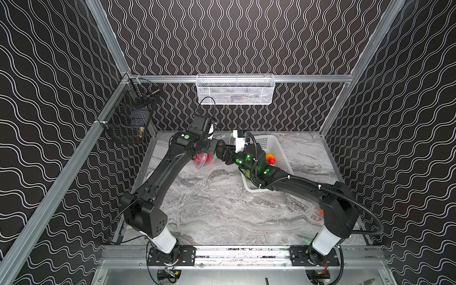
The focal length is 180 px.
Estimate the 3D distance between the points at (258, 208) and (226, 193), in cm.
18.0
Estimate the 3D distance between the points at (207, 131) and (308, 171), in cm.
69.4
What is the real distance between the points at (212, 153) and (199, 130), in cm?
15.0
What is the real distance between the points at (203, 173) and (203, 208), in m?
0.21
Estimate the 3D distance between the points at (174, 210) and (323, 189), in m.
0.69
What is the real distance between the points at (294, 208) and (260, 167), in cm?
40.9
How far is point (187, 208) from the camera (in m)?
0.89
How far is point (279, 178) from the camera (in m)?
0.57
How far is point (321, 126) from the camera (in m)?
1.24
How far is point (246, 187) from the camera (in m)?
0.86
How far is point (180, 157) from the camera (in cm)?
50.9
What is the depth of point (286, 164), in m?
0.95
